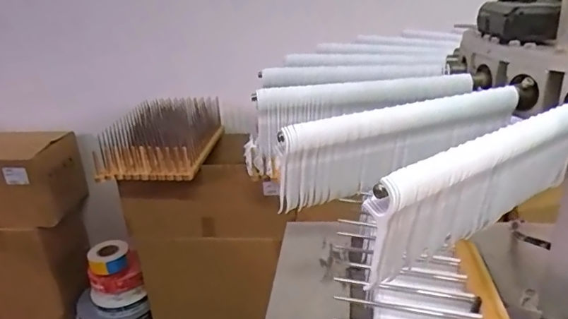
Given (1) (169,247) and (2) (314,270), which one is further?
(1) (169,247)

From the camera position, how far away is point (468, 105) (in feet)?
1.16

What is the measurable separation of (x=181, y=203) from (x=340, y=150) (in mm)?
1258

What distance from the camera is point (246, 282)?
1704mm

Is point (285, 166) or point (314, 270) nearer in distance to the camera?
point (285, 166)

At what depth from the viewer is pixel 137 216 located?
1581mm

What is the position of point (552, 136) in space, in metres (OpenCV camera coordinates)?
(0.186, -0.016, 0.300)

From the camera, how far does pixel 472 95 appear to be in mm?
357

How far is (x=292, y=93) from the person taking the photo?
0.40m

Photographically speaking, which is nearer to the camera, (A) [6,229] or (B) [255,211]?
(B) [255,211]

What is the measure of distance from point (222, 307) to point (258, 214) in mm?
527

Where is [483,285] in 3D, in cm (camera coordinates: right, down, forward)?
(19.2, 12.1, 41.6)

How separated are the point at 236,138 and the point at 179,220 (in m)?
0.41

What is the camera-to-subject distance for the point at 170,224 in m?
1.58

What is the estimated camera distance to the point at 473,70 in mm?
442

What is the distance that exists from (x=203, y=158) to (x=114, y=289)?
74.9 cm

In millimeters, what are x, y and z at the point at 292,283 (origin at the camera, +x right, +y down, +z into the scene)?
(13, 188, 658)

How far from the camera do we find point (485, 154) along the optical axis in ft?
0.83

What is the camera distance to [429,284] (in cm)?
44.0

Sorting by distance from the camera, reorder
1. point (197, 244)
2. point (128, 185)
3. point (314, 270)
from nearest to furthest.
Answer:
point (314, 270) < point (128, 185) < point (197, 244)

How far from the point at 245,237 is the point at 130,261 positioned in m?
0.56

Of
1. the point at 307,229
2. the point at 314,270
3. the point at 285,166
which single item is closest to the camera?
the point at 285,166

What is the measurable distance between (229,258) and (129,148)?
558 mm
